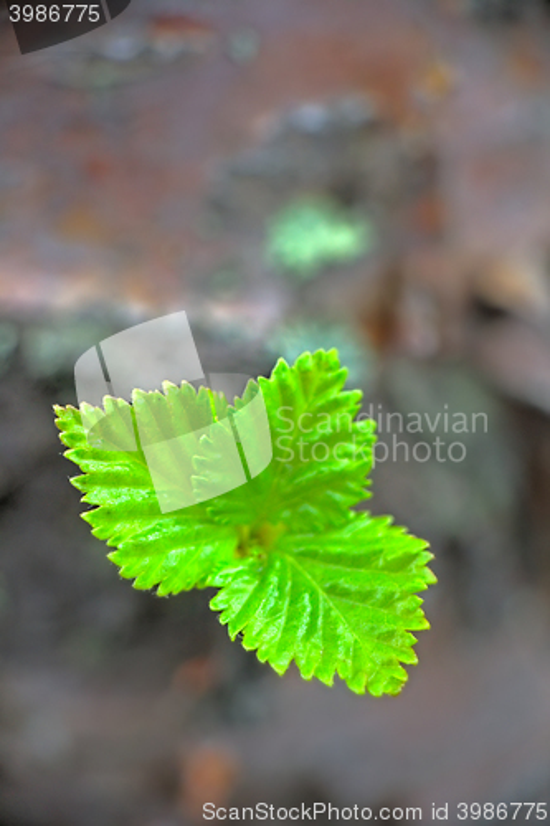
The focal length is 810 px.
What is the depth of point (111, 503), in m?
0.074
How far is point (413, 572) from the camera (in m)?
0.076
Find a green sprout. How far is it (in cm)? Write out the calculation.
Position in the image: (263, 522)
Endpoints: (58, 407), (415, 638)
Apparent size = √((415 − 58)² + (638 − 407)²) = 425 px
True size ≈ 4.0 cm
Depth = focal length × true size / apparent size = 810 × 4.0 / 425 = 7.6 cm
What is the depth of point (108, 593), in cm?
10.4
